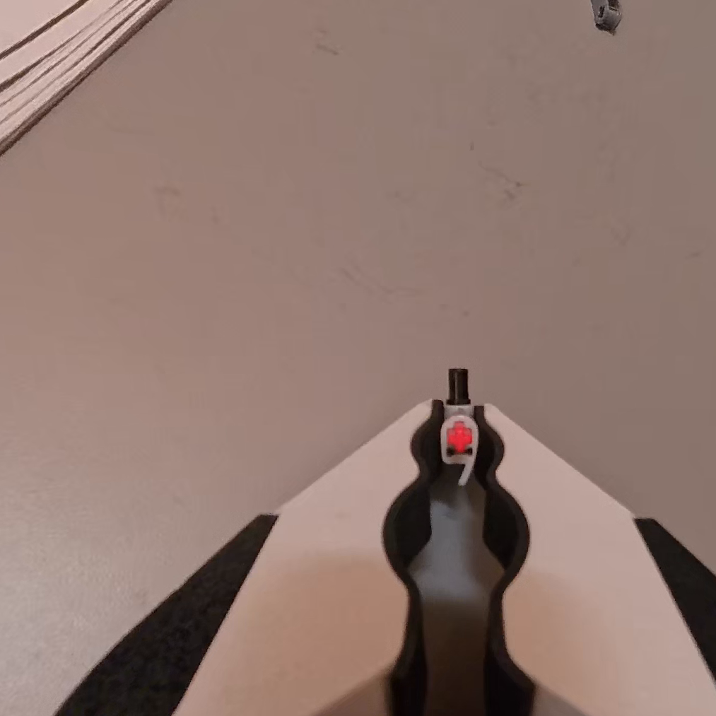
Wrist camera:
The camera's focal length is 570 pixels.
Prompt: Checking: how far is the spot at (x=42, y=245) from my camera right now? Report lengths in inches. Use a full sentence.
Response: The distance between the lens and the spot at (x=42, y=245) is 6.0 inches.

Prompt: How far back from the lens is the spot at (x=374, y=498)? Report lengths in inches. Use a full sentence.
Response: Relative to the camera, the spot at (x=374, y=498) sits at a depth of 3.9 inches.

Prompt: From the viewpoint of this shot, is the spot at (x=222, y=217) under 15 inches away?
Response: yes

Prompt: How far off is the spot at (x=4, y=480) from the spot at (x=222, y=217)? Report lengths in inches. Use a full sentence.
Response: In the real scene, the spot at (x=222, y=217) and the spot at (x=4, y=480) are separated by 3.2 inches, point to point.

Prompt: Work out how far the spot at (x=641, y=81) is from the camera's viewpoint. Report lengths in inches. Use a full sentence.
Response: Seen from the camera, the spot at (x=641, y=81) lies at a depth of 9.7 inches.

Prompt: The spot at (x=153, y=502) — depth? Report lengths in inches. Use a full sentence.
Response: The spot at (x=153, y=502) has a depth from the camera of 5.2 inches.

